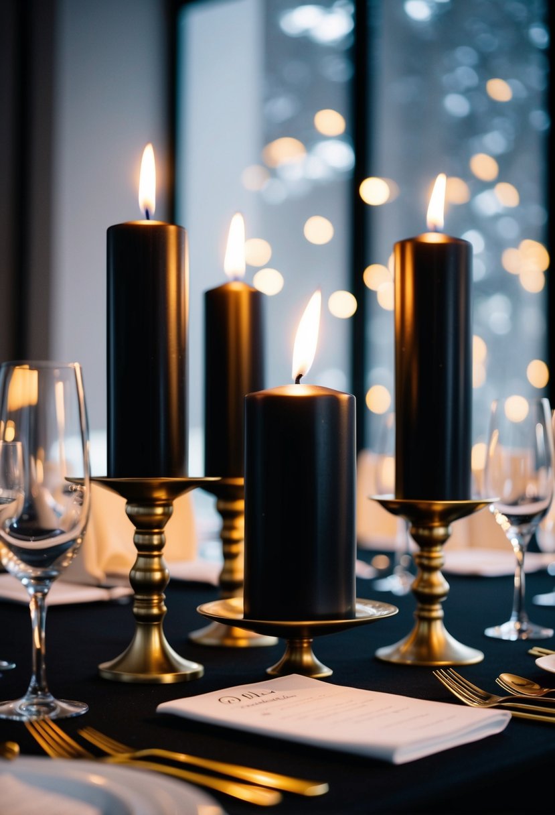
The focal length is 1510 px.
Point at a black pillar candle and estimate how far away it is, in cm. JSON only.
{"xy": [148, 349], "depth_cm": 114.1}
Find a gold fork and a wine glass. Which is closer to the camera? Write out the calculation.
Gold fork: at (74, 750), depth ≈ 85.4 cm
Wine glass: at (519, 490), depth ≈ 129.1 cm
Depths: 85.4 < 129.1
Closer: gold fork
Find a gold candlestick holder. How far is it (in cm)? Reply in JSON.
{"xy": [149, 583], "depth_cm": 111.9}
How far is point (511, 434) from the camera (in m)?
1.308
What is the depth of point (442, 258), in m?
1.221
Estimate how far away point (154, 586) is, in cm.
112.0
